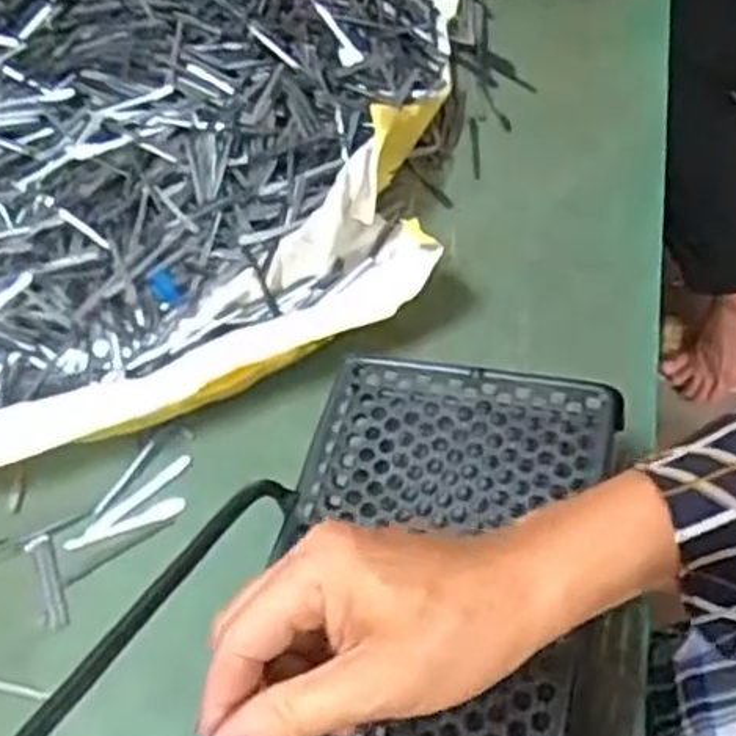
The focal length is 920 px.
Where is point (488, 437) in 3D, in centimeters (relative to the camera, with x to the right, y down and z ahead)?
(6.1, 3.4, 45.6)

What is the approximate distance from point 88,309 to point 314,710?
372 millimetres

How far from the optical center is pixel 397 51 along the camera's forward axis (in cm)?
72.1

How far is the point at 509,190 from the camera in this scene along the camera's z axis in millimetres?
652

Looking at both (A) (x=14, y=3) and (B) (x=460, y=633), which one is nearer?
(B) (x=460, y=633)

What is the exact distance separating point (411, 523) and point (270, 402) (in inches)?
6.25

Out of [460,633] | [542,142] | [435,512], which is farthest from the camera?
[542,142]

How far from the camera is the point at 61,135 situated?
69.4 centimetres

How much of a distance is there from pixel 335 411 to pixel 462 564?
183 millimetres

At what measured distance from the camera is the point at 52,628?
0.513 m

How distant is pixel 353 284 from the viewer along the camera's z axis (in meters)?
0.580

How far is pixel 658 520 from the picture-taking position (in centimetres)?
31.5

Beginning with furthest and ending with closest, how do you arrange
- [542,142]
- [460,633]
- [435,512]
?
[542,142]
[435,512]
[460,633]

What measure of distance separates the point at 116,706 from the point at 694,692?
28.7 cm

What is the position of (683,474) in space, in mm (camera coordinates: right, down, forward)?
(113, 38, 324)

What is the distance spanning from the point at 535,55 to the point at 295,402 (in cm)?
37.7

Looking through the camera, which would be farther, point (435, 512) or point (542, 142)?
point (542, 142)

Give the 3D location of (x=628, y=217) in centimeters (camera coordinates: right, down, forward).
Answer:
(18.2, -10.5, 62.5)

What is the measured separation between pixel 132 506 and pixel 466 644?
0.297 metres

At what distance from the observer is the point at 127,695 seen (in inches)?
18.56

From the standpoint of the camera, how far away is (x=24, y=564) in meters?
0.540

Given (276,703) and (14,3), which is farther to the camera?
(14,3)

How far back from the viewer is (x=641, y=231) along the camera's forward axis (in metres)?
0.610
